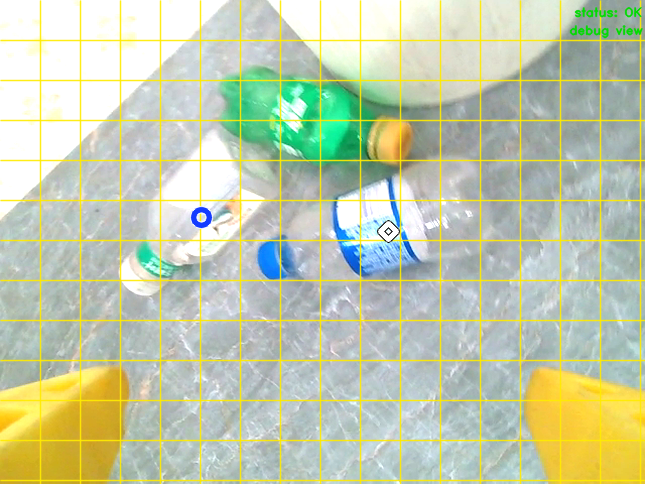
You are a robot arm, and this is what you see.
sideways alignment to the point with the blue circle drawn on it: Left 97 millimetres.
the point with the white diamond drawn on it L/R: Right.
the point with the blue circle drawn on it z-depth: 301 millimetres.
